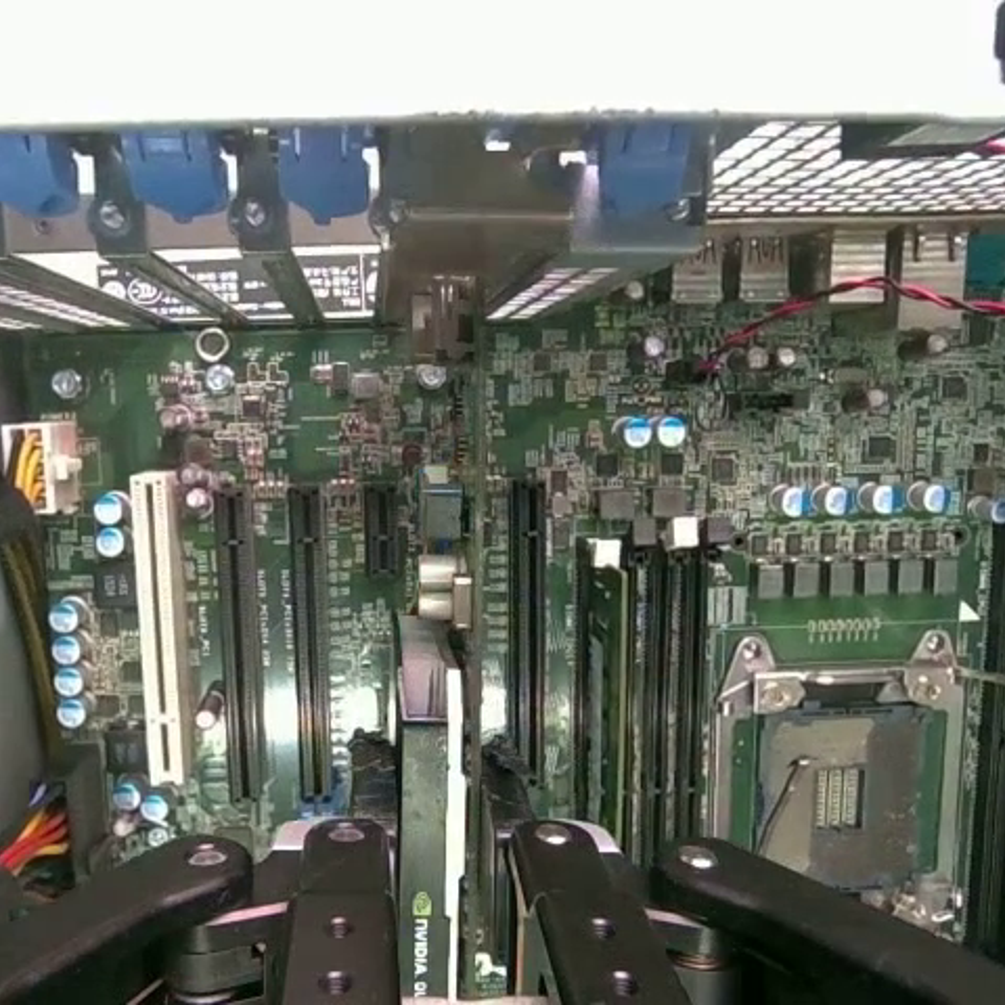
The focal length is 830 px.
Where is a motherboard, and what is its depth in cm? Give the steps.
Location: (683, 591)
Edge pixels: (54, 681), (1004, 601)
Size in pixels = √((1004 - 54)² + (681 - 601)²) = 953 px
True size ≈ 27.5 cm
Distance from the camera = focal length × true size / size in pixels = 830 × 27.5 / 953 = 24.0 cm
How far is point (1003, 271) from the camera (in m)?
0.23
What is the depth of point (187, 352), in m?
0.23
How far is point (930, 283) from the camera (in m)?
0.20
